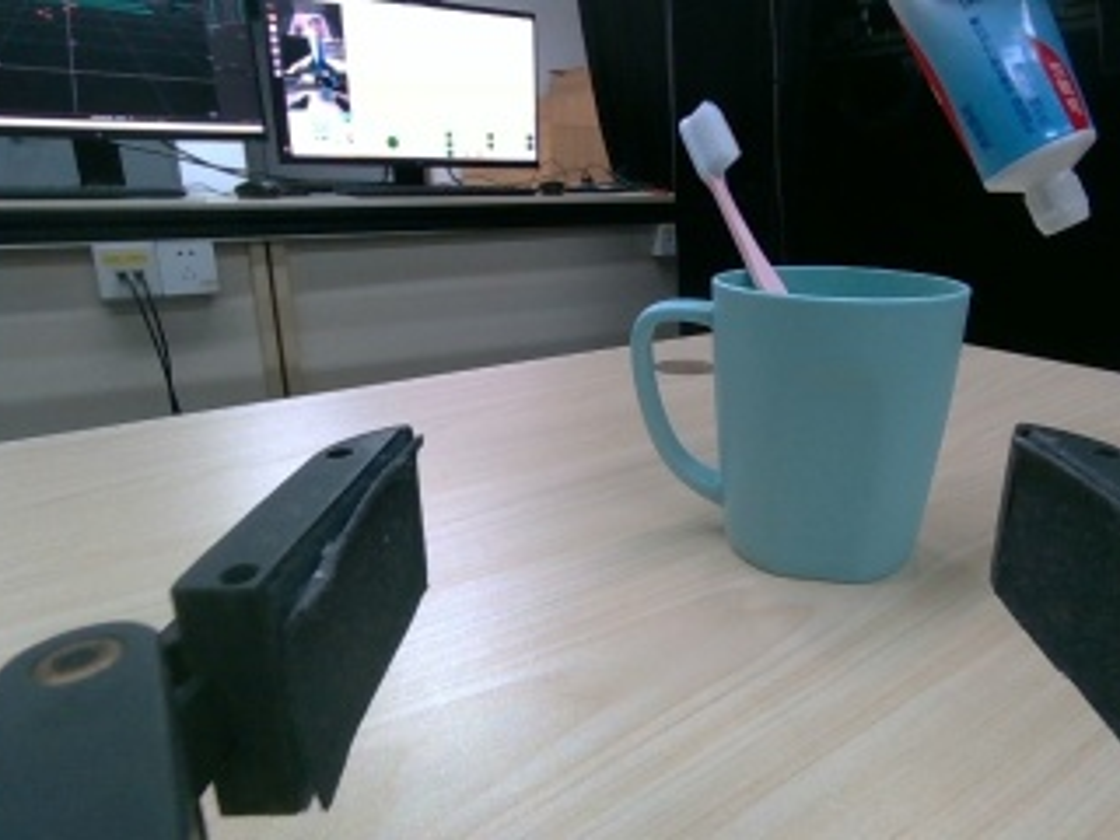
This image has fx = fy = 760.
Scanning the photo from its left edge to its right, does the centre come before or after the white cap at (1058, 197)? before
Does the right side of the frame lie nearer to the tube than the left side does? yes
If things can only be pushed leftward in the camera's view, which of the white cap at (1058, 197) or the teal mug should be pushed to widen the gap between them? the teal mug
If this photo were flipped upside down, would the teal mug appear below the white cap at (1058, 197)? no
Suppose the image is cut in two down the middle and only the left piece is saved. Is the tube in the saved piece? no
